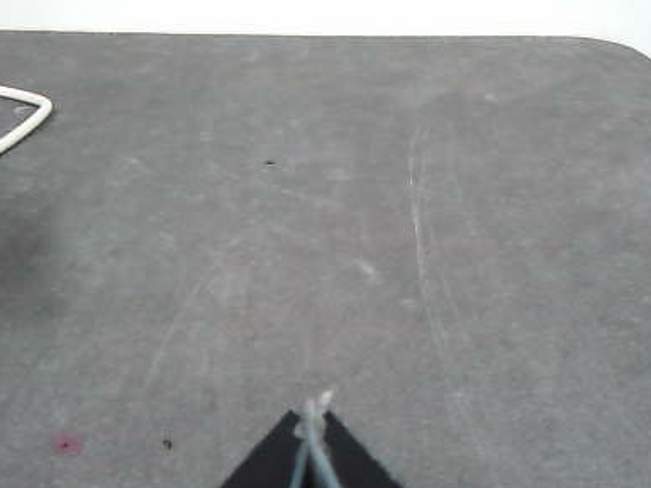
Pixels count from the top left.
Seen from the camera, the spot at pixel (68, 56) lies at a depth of 66 cm.
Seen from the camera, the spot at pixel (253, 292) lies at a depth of 37 cm.
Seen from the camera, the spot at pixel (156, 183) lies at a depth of 47 cm.
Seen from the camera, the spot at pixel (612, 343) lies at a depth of 35 cm.
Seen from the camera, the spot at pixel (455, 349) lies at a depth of 34 cm.
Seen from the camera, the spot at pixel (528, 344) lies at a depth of 35 cm.
